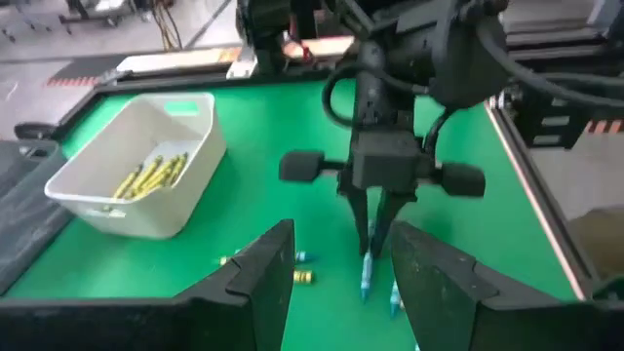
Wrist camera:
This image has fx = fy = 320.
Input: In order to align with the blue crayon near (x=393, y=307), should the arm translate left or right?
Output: Right, I think.
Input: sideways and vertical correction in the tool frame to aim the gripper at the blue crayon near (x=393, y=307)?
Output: It's 61 mm right and 152 mm down in the gripper's frame.
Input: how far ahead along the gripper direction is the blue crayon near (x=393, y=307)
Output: It's 132 mm.
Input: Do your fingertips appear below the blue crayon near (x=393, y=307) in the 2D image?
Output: No.
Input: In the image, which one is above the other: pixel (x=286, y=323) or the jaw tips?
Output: In the image, the jaw tips are above pixel (x=286, y=323).
